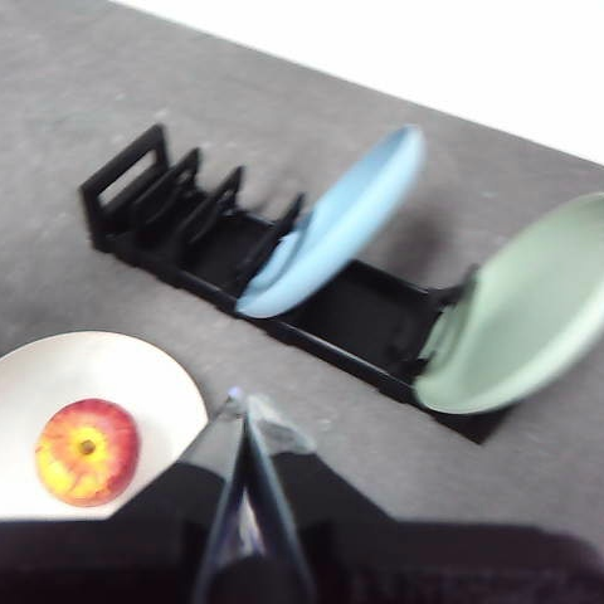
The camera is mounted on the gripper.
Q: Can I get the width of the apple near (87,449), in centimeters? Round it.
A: Approx. 7 cm
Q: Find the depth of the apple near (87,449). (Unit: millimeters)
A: Approx. 377 mm
